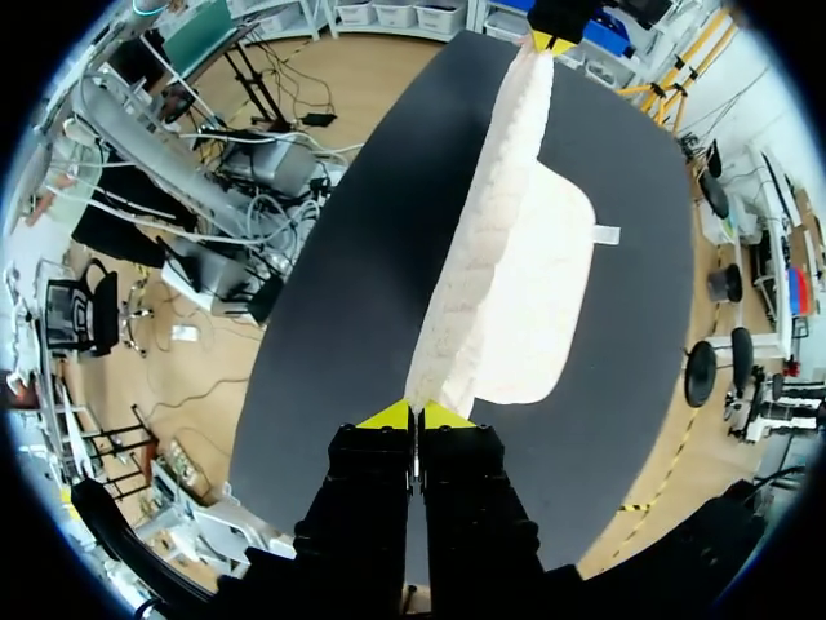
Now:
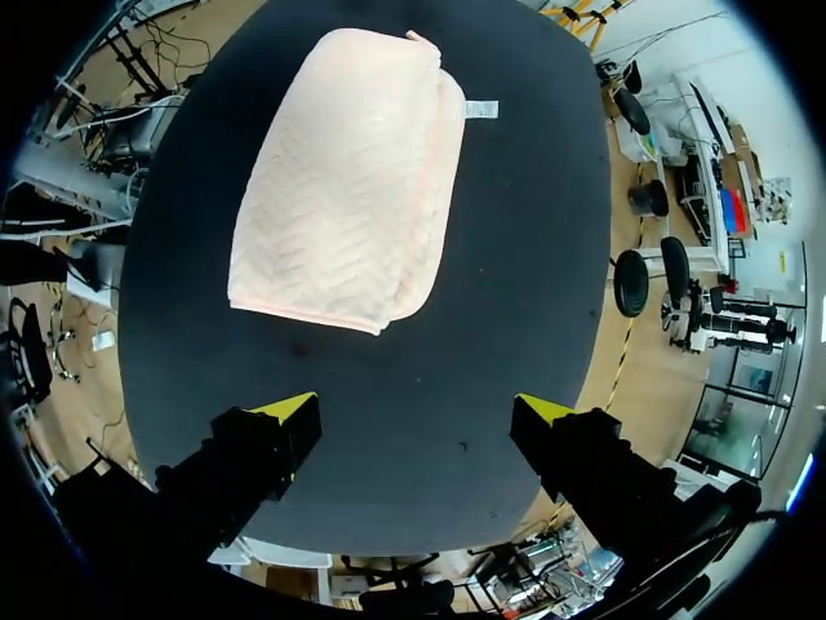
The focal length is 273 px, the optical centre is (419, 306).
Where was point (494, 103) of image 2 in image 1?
[617, 230]
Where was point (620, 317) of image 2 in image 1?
[685, 406]
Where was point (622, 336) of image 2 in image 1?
[685, 425]
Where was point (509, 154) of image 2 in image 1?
[622, 275]
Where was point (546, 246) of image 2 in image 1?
[638, 354]
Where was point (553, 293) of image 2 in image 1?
[636, 393]
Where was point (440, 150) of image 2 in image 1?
[576, 272]
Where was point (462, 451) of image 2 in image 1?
[542, 510]
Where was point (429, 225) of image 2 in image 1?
[562, 335]
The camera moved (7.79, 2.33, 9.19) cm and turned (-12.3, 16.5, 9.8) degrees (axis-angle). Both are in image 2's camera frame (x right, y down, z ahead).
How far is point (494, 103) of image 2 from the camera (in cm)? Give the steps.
In image 1: (617, 230)
Lens distortion: too large to triangulate
Depth ≈ 28.9 cm
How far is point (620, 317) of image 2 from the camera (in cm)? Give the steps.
In image 1: (685, 406)
Lens distortion: too large to triangulate
Depth ≈ 132.8 cm
